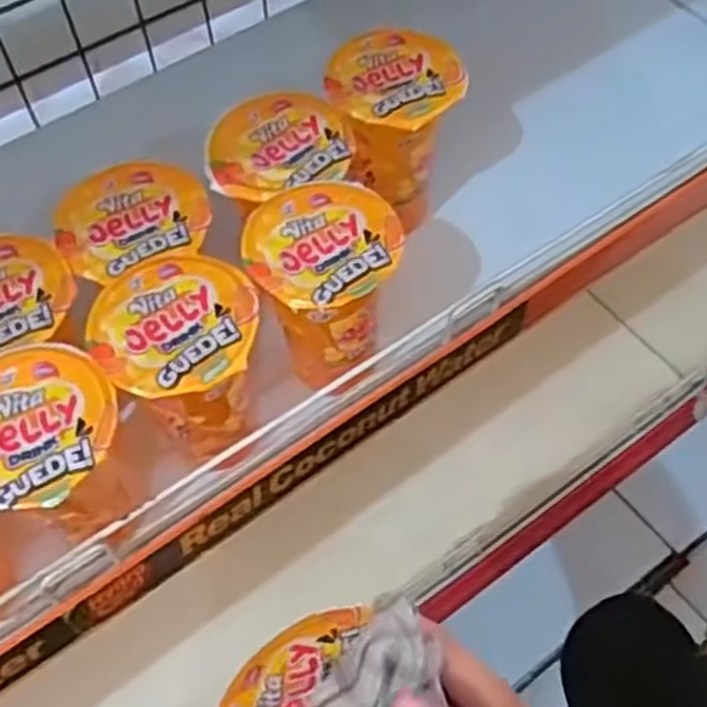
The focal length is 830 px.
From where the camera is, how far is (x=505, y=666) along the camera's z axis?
3.273 ft

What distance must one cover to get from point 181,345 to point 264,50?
0.41 meters

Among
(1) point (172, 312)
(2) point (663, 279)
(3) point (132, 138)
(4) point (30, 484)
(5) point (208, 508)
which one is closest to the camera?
(4) point (30, 484)

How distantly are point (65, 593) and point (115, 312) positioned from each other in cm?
13.7

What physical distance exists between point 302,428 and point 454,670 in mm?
164

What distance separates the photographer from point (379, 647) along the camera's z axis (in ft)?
0.86

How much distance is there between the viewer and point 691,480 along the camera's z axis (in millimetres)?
1076

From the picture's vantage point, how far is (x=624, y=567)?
3.548 ft

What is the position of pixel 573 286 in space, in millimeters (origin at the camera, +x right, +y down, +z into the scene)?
(131, -40, 495)

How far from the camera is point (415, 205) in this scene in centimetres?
51.0

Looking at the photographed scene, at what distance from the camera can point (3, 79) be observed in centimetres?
55.8

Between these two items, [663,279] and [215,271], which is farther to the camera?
[663,279]

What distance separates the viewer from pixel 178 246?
372 millimetres

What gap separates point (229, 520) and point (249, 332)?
0.13 m

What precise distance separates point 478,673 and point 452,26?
0.59 metres

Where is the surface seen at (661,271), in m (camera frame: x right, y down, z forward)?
(0.391, -0.105, 1.054)

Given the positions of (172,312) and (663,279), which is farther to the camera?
(663,279)

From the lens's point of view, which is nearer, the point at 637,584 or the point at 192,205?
the point at 192,205

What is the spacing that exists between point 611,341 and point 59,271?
86.3 centimetres

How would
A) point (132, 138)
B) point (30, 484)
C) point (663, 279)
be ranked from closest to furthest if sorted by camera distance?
point (30, 484)
point (132, 138)
point (663, 279)

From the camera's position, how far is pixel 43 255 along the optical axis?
37.2 centimetres

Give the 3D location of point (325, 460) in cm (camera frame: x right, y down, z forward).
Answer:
(-1.5, 5.8, 44.9)

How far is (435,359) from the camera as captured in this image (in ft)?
1.48
